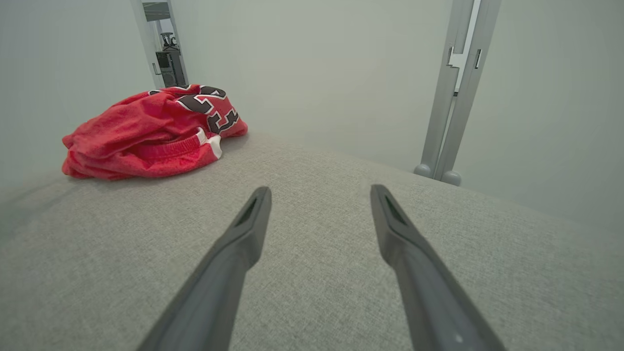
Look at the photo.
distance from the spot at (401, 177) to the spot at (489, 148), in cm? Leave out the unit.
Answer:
33.5
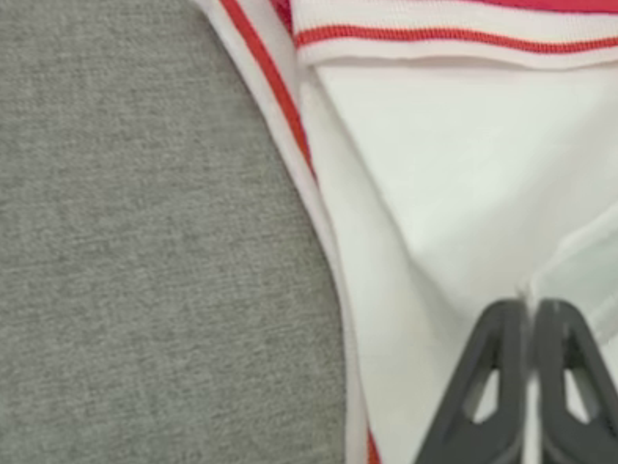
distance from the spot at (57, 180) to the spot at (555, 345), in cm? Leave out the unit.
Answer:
11.9
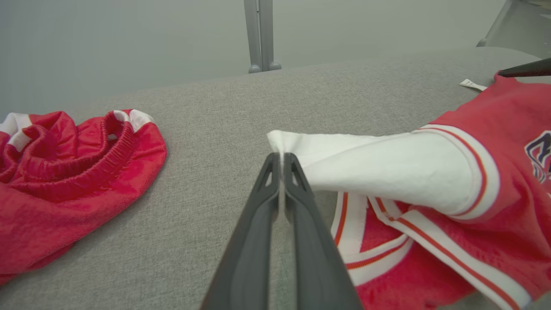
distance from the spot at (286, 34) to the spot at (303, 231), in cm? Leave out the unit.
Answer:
66.2
